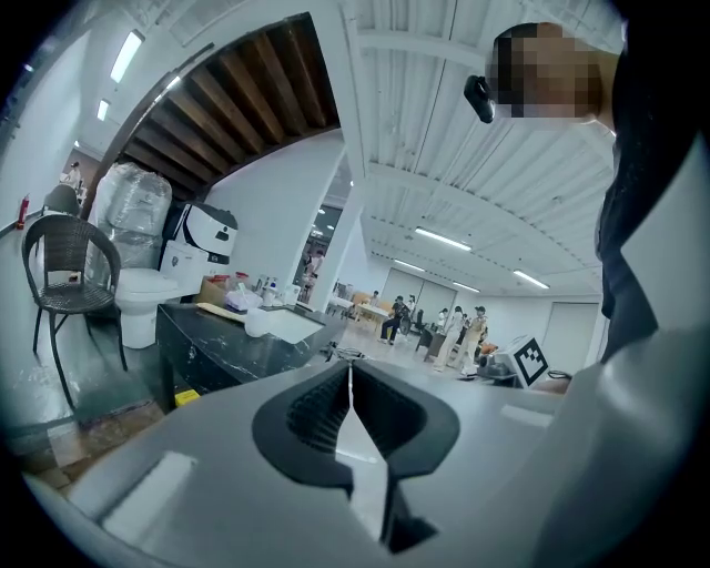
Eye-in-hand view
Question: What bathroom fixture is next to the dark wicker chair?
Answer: A white toilet

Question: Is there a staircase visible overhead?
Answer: Yes

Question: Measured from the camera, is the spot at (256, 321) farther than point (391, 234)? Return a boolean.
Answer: false

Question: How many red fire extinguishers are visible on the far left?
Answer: One

